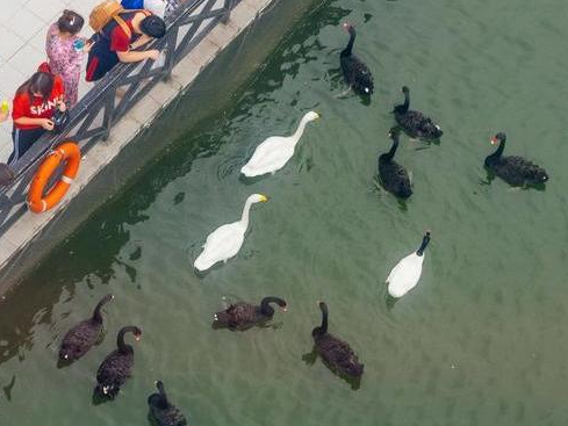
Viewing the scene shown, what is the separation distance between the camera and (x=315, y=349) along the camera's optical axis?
17518 mm

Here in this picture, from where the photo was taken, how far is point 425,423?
56.5ft

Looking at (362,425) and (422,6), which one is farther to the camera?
(422,6)

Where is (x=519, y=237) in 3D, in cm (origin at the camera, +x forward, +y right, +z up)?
(1882, 353, -37)

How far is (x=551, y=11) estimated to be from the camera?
20.8 meters

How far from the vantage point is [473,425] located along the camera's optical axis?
1728cm

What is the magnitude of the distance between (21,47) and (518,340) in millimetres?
8346

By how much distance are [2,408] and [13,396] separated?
208 millimetres

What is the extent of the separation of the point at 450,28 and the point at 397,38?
35.9 inches

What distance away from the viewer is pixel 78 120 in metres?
16.2

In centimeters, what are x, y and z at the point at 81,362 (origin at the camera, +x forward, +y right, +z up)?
(1705, -278, -206)

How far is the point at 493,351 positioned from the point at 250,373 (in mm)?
3486

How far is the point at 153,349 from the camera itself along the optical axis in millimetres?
17277

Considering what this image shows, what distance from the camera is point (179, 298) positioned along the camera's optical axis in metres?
17.7

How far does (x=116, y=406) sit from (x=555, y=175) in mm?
7622

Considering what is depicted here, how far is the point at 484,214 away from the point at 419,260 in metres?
1.59

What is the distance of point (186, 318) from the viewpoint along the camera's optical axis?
17.6 m

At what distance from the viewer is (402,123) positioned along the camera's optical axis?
63.2ft

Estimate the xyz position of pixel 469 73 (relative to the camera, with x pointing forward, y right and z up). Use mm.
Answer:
(20109, 2971, 2230)
